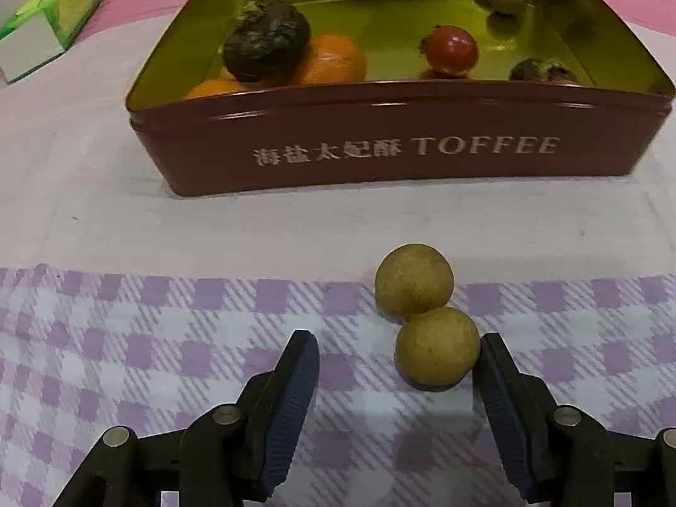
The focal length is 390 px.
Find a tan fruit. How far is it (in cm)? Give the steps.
Pixel: (440, 342)
Endpoints: (395, 348), (479, 348)
Size in pixels = 479 - 395 = 84 px
Physical size ≈ 2.5 cm
Distance = focal length × physical size / size in pixels = 390 × 2.5 / 84 = 11.6 cm
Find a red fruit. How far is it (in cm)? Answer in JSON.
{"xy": [450, 53], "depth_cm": 18.0}
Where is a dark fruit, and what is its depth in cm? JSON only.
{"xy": [268, 41], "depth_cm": 12.5}
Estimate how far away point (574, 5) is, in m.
0.198
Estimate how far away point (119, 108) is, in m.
0.191
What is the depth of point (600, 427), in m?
0.068
